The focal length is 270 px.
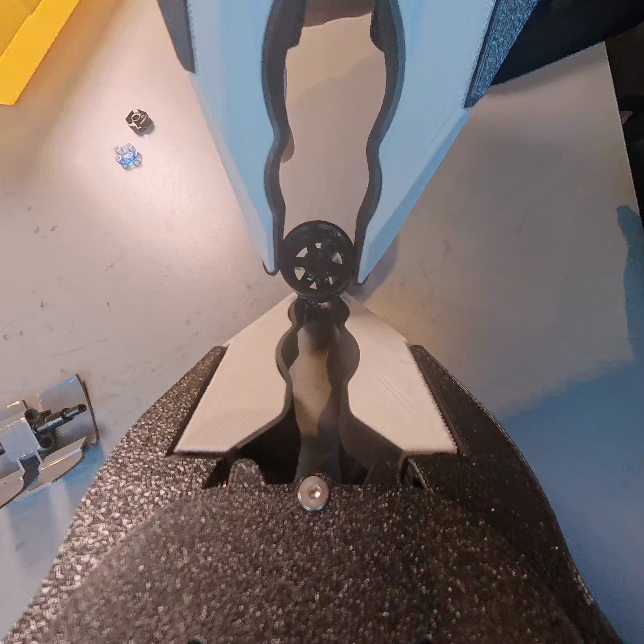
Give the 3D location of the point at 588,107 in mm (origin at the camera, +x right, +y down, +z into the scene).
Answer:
(169, -136, 171)

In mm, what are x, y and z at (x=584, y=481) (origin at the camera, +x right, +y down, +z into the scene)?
(121, 74, 125)

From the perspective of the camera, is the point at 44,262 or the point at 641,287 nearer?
the point at 641,287

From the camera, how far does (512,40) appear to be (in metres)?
0.07

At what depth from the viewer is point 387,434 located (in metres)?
0.07

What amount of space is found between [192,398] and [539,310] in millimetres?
170

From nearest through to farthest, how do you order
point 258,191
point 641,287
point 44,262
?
point 258,191
point 641,287
point 44,262

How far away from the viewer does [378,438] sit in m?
0.07

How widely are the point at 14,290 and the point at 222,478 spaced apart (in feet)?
0.70

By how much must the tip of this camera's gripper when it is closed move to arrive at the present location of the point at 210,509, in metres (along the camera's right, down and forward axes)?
(-0.021, 0.049, -0.103)

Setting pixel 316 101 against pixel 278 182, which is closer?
pixel 278 182

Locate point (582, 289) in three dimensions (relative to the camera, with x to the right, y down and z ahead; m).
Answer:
(0.140, -0.017, 0.146)

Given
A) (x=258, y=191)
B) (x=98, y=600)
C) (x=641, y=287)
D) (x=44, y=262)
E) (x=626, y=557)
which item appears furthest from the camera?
(x=44, y=262)

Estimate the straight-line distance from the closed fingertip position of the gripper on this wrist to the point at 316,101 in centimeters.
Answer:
14.6

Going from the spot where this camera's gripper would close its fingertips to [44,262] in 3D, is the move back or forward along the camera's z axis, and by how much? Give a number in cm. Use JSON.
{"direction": "forward", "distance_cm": 2.3}

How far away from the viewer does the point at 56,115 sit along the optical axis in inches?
8.09

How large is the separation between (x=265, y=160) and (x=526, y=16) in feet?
0.23

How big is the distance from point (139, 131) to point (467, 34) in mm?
223

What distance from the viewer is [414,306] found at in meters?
0.15

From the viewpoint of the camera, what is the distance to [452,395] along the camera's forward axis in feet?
0.26

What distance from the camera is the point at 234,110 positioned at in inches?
3.00

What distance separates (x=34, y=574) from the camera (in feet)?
0.43

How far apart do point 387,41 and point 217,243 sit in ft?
0.43

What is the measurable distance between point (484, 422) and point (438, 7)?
0.10 m

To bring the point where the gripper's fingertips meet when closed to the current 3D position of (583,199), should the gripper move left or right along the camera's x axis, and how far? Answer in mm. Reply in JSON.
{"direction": "right", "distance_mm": 152}

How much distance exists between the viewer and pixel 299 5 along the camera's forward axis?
74 mm

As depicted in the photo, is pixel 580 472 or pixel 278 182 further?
pixel 580 472
